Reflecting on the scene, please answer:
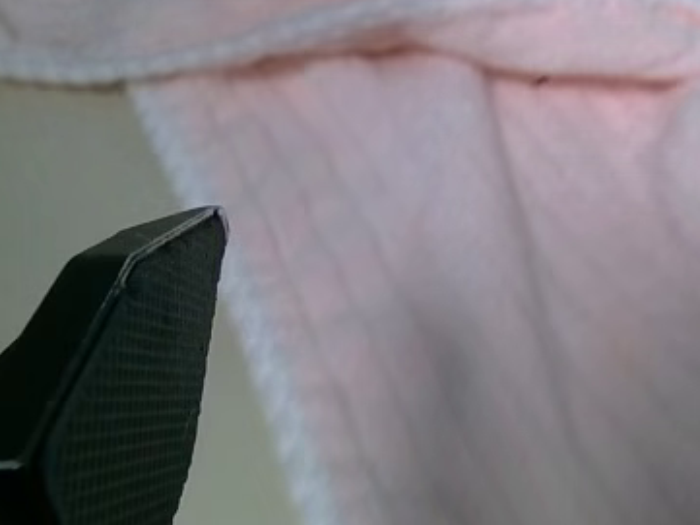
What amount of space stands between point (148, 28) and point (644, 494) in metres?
0.223

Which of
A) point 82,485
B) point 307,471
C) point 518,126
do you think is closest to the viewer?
point 82,485

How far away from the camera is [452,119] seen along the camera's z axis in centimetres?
23.8

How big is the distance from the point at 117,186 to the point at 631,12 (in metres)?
0.171

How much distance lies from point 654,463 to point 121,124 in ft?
0.616

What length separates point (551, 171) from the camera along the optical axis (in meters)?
0.226

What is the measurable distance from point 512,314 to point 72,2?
0.209 meters

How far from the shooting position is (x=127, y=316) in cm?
7.3

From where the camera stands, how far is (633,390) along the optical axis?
184 mm

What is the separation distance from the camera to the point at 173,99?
0.846 feet

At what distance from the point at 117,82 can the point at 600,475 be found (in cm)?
19.8

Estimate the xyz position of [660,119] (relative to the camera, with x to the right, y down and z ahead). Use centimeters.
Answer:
(10.2, -4.7, 24.2)

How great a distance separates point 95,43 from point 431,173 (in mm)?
137

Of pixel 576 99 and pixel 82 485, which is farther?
pixel 576 99

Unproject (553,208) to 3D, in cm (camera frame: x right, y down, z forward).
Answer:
(5.9, -1.6, 21.7)

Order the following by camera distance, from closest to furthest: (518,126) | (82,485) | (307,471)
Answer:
(82,485), (307,471), (518,126)

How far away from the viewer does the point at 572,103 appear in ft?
0.805

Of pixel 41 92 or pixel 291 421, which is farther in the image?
pixel 41 92

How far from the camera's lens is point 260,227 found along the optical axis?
222 mm

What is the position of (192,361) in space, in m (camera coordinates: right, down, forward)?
(-0.018, 0.011, 0.091)

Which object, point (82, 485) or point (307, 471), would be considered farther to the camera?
point (307, 471)

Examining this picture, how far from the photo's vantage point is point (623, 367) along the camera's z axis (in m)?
0.188

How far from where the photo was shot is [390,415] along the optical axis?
186 mm
